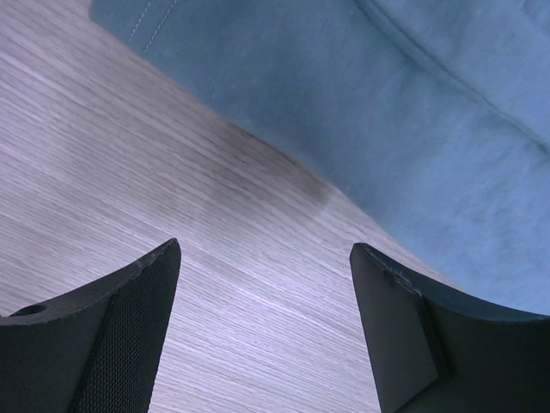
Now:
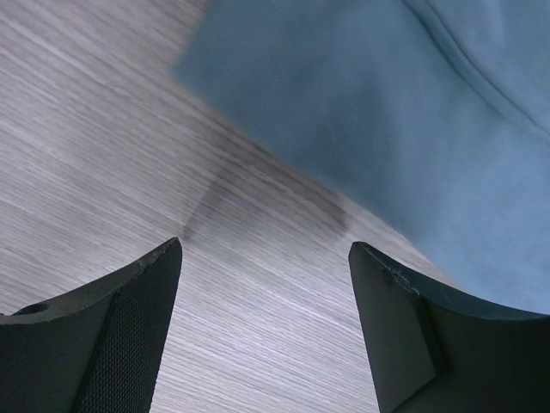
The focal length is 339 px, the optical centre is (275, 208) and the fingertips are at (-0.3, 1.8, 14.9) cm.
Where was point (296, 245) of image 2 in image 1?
[263, 246]
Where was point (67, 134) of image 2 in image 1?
[51, 150]
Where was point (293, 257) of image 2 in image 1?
[260, 257]
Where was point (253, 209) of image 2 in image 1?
[222, 214]
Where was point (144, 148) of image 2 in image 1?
[122, 161]
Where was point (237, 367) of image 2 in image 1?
[213, 360]
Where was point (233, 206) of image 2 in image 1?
[203, 211]
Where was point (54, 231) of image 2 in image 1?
[40, 236]
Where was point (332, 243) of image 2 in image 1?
[295, 243]
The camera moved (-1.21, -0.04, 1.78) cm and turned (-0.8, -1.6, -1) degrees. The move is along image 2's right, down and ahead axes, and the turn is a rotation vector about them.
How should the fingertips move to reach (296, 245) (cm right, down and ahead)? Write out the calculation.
Match in image 1: (263, 246)
Lens distortion: small
Corrected for the turn = (263, 246) rotated by (0.8, 1.6, 1) degrees = (272, 241)
Disparity in x = 272 - 296 = -24 px
Pixels from centre = 272 - 275 = -3 px
Depth = (focal length × move right - pixels from centre × move ahead) / disparity = (339 × (-1.21) - (-3) × 1.78) / (-24) = (-410.19 - (-5.34)) / (-24) = -404.85 / (-24) = 16.9 cm
Right of the camera = (x - centre x) × depth / focal length = (296 - 275) × 16.9 / 339 = 1.0 cm
Down from the camera = (y - centre y) × depth / focal length = (245 - 208) × 16.9 / 339 = 1.8 cm
From the fingertips = (right, down, depth) - fingertips = (1.0, 1.8, 16.9) - (-0.3, 1.8, 14.9) = (1.3, 0.0, 2.0) cm
Is that point where the fingertips would close? maybe
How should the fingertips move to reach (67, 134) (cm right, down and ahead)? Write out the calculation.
Match in image 1: (51, 150)
Lens distortion: small
Corrected for the turn = (51, 150) rotated by (0.8, 1.6, 1) degrees = (65, 142)
Disparity in y = 142 - 134 = 8 px, too small to triangulate
Depth by eye ≈ 13.2 cm
Right of the camera = (x - centre x) × depth / focal length = (67 - 275) × 13.2 / 339 = -8.1 cm
Down from the camera = (y - centre y) × depth / focal length = (134 - 208) × 13.2 / 339 = -2.9 cm
From the fingertips = (right, down, depth) - fingertips = (-8.1, -2.9, 13.2) - (-0.3, 1.8, 14.9) = (-7.8, -4.7, -1.7) cm
Is that point where the fingertips would close? no
